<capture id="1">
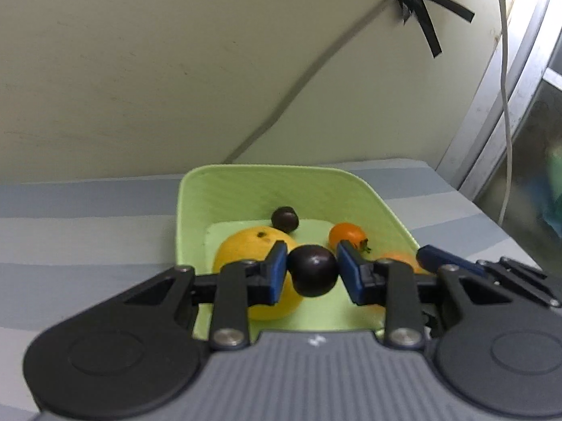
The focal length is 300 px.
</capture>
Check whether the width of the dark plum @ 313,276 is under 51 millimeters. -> yes
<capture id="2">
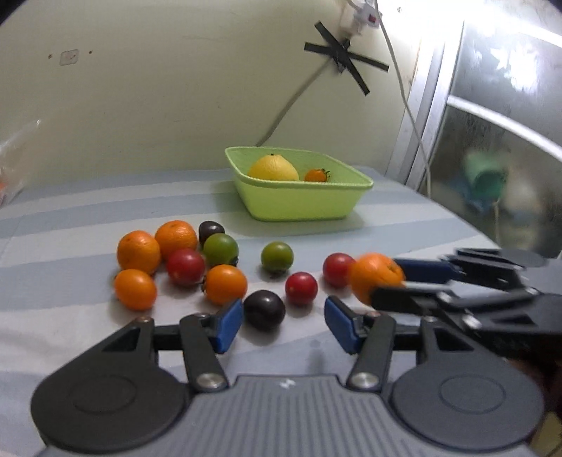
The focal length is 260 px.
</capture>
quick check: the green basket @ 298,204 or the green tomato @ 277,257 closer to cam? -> The green tomato, I think.
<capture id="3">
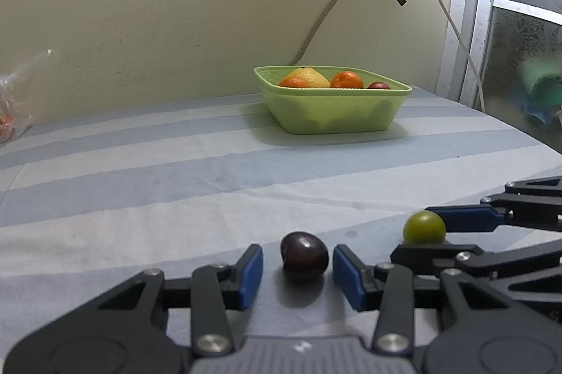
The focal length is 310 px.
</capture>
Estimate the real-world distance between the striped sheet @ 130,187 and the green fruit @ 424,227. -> About 219 millimeters.
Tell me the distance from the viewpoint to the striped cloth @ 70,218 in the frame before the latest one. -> Close to 238 millimeters.
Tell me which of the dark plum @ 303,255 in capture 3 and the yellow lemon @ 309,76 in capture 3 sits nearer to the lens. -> The dark plum is nearer the lens.
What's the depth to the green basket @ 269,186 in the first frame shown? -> Close to 273 millimeters.
